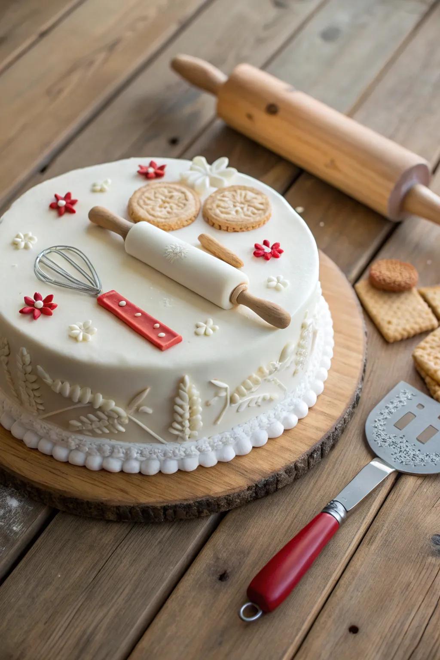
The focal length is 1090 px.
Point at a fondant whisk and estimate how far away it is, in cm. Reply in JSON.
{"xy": [94, 288], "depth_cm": 79.1}
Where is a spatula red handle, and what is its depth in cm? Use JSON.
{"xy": [291, 563], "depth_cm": 75.7}
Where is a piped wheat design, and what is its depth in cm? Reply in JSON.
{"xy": [187, 412], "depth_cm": 77.7}
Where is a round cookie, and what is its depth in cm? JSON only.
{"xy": [164, 205], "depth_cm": 84.9}
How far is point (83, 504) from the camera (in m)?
0.795
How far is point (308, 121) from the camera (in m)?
1.042
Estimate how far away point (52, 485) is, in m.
0.797
